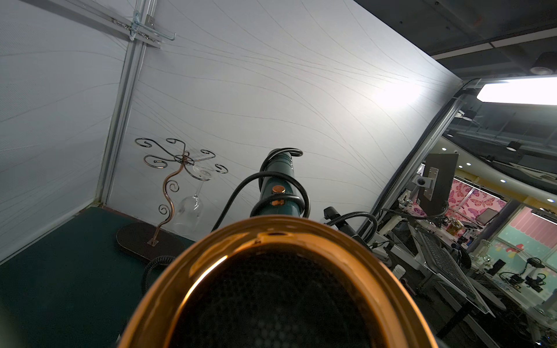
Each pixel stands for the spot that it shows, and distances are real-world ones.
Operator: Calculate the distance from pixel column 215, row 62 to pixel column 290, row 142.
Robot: 0.352 m.
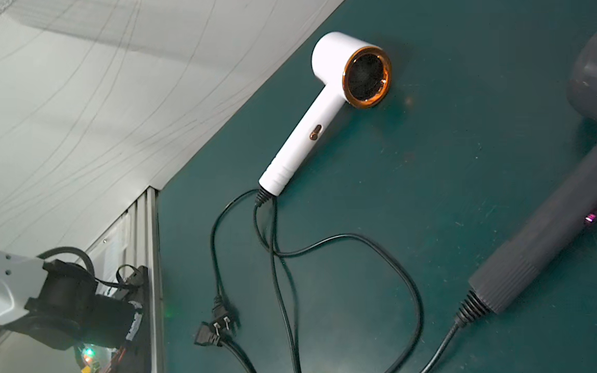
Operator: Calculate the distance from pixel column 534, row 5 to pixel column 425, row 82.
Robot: 0.155 m.
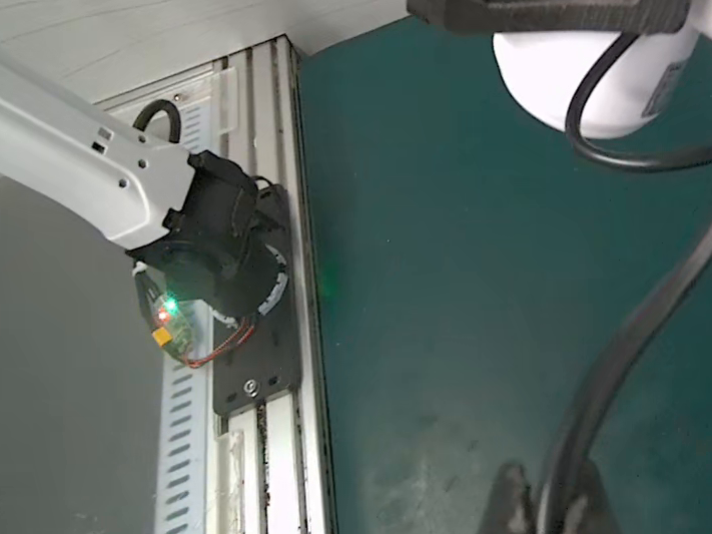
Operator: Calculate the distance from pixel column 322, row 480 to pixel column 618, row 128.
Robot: 0.421 m.
